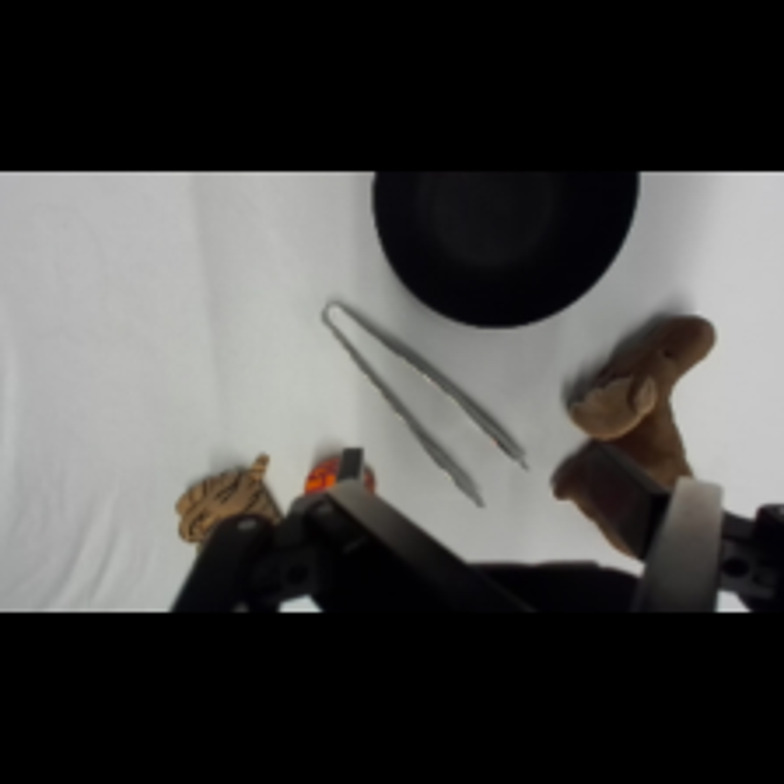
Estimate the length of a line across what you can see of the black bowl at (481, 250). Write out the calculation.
True span ≈ 16.2 cm
Edge pixels: (386, 250), (617, 250)
Span in the image = 617 - 386 = 231 px
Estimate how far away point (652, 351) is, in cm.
33.8
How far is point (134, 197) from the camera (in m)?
0.356
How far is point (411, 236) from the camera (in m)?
0.335
